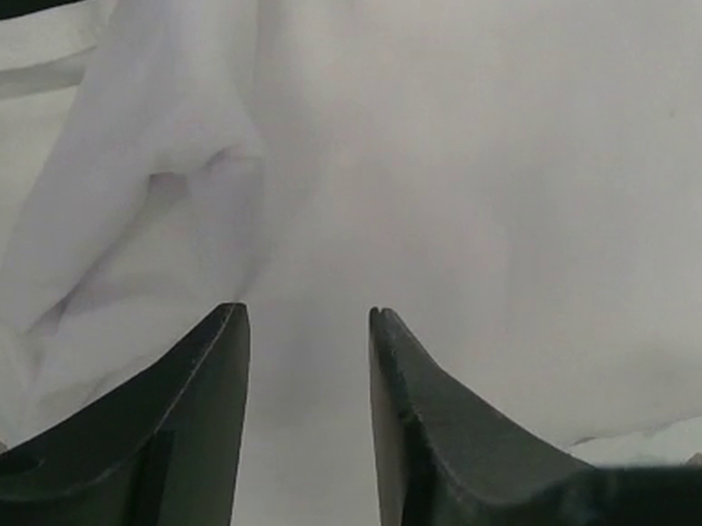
Query: Is the target, the folded white t-shirt at pixel (x=479, y=87), left or right of where the fingers are?
Result: For the folded white t-shirt at pixel (x=479, y=87), it's right.
Query: What forward advance puts the fingertips level with the folded white t-shirt at pixel (x=479, y=87)? In inches, please.
Result: 2.8 in from the fingertips.
